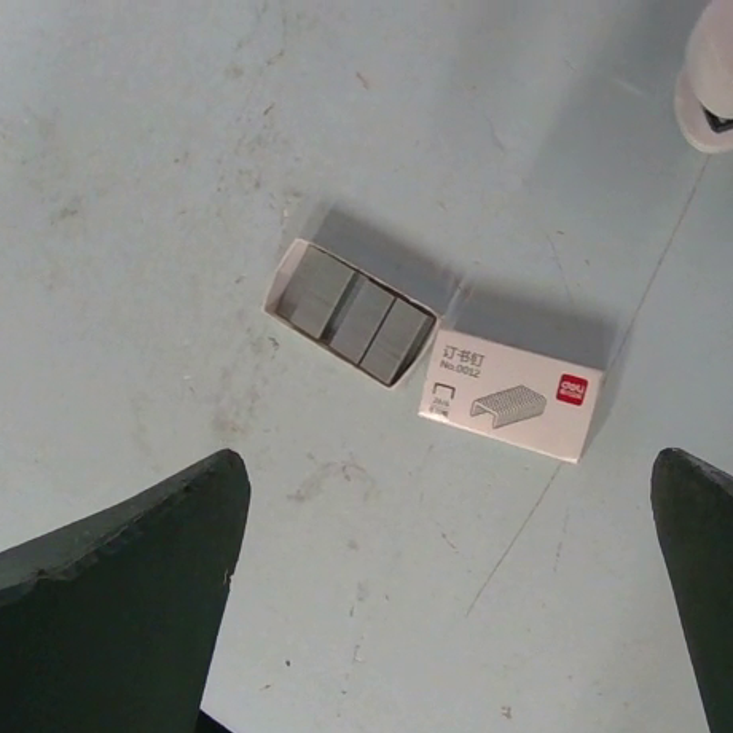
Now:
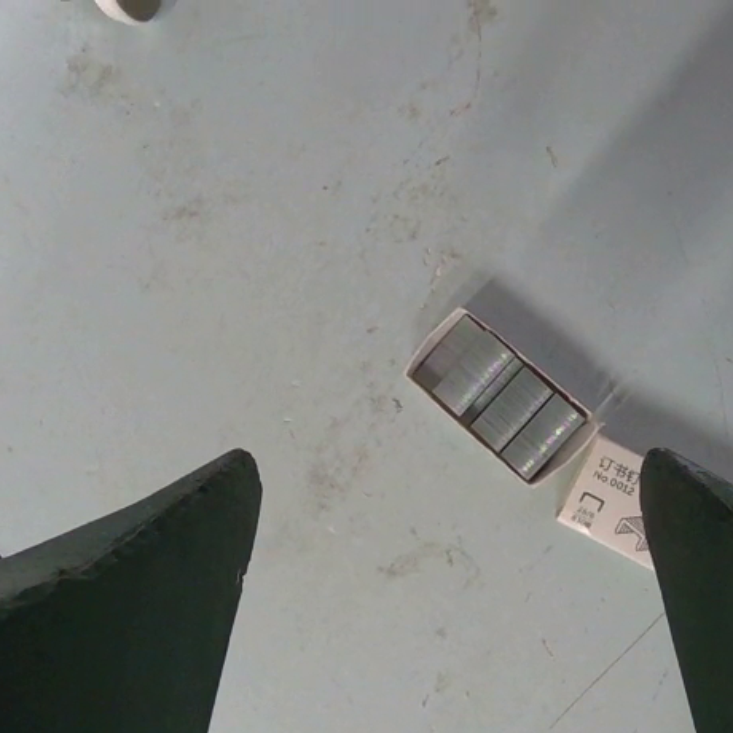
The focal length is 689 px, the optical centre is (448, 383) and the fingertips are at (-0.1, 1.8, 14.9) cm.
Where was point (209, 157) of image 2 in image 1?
[77, 158]
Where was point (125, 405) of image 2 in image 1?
[53, 395]
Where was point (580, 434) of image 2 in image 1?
[426, 331]
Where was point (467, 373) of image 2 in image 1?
[319, 298]
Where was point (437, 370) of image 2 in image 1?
[292, 300]
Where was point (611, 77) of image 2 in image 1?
out of view
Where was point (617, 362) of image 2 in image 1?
[458, 258]
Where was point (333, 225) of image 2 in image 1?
[189, 192]
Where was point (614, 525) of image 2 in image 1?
[468, 408]
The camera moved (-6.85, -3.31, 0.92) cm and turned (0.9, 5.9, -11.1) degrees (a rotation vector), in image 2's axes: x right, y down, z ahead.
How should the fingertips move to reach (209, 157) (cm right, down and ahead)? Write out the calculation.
Match in image 1: (77, 158)
Lens distortion: small
Corrected for the turn = (77, 158) rotated by (-0.9, -5.9, 11.1) degrees = (36, 79)
Parallax in x = 36 - 209 = -173 px
Pixels from centre = 36 - 448 = -412 px
Depth = (focal length * move right - pixels from centre * move ahead) / parallax = (689 * (-6.85) - (-412) * 0.92) / (-173) = (-4719.65 - (-379.04)) / (-173) = -4340.61 / (-173) = 25.1 cm
Right of the camera = (x - centre x) * depth / focal length = (209 - 448) * 25.1 / 689 = -8.7 cm
Down from the camera = (y - centre y) * depth / focal length = (157 - 383) * 25.1 / 689 = -8.2 cm
From the fingertips = (right, down, depth) - fingertips = (-8.7, -8.2, 25.1) - (-0.1, 1.8, 14.9) = (-8.6, -10.0, 10.2) cm
Between the fingers? no
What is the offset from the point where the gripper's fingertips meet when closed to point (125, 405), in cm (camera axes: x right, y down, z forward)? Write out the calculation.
Match in image 1: (53, 395)
Lens distortion: small
Corrected for the turn = (53, 395) rotated by (-0.9, -5.9, 11.1) degrees = (-42, 318)
Parallax in x = -42 - 125 = -167 px
Pixels from centre = -42 - 448 = -490 px
Depth = (focal length * move right - pixels from centre * move ahead) / parallax = (689 * (-6.85) - (-490) * 0.92) / (-167) = (-4719.65 - (-450.8)) / (-167) = -4268.85 / (-167) = 25.6 cm
Right of the camera = (x - centre x) * depth / focal length = (125 - 448) * 25.6 / 689 = -12.0 cm
Down from the camera = (y - centre y) * depth / focal length = (405 - 383) * 25.6 / 689 = 0.8 cm
From the fingertips = (right, down, depth) - fingertips = (-12.0, 0.8, 25.6) - (-0.1, 1.8, 14.9) = (-11.9, -1.0, 10.7) cm
Between the fingers? no
